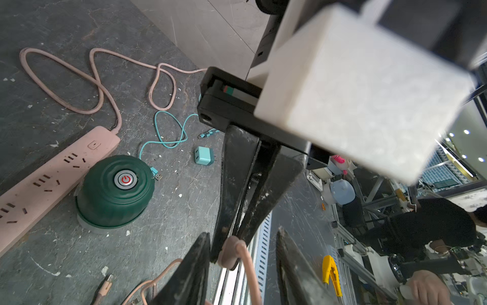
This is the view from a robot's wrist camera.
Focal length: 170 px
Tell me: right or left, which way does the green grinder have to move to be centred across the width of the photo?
right

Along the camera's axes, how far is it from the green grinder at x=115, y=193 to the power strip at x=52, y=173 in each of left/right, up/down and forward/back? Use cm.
left 11.5 cm / up 1.7 cm / forward 3.3 cm

